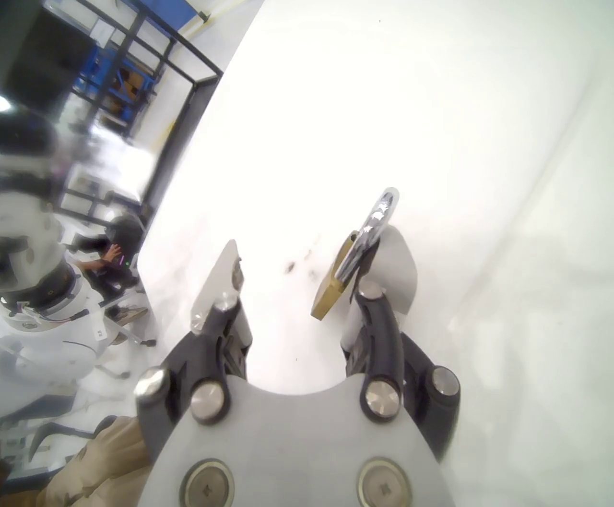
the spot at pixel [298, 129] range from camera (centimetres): 23.4
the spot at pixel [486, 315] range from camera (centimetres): 11.0
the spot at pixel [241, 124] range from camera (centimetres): 31.5
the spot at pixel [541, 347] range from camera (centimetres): 9.4
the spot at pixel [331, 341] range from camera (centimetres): 15.7
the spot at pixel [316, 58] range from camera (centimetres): 24.4
